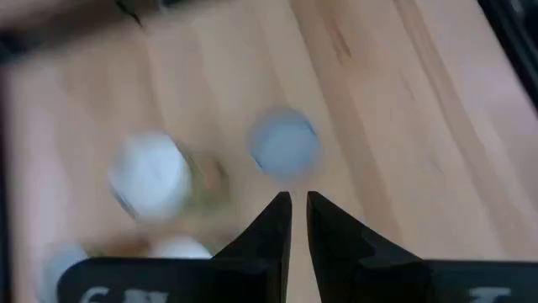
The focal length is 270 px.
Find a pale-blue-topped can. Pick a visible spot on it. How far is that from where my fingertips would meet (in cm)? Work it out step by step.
Where the fingertips would meet: pixel (296, 202), depth: about 11.0 cm
Pale-blue-topped can: pixel (284, 153), depth: about 25.3 cm
Ahead = object depth - fingertip depth = 25.3 - 11.0 = 14.3 cm
Right of the fingertips: about 0.2 cm
Down from the fingertips: about -2.0 cm
Total distance = sqrt(ahead^2 + right^2 + down^2) = sqrt(14.3^2 + 0.2^2 + (-2.0)^2) = 14.4 cm
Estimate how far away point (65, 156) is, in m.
0.41
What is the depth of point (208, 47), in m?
0.35
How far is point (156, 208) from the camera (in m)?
0.22
